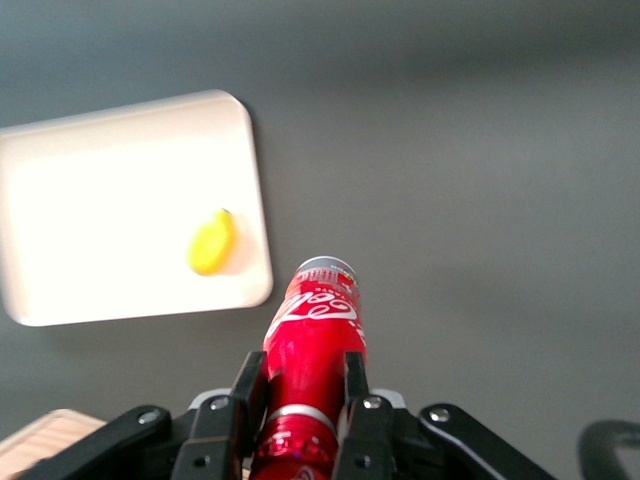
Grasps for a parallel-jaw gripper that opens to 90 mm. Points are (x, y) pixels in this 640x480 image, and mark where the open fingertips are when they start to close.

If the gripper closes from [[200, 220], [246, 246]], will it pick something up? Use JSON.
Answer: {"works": true}

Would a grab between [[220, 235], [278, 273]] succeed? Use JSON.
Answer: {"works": false, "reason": "finger_hits_object"}

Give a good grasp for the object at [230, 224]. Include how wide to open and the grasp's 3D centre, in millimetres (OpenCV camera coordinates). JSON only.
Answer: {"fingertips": [[192, 223], [244, 262]], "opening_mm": 83, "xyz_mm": [-133, 3, 481]}

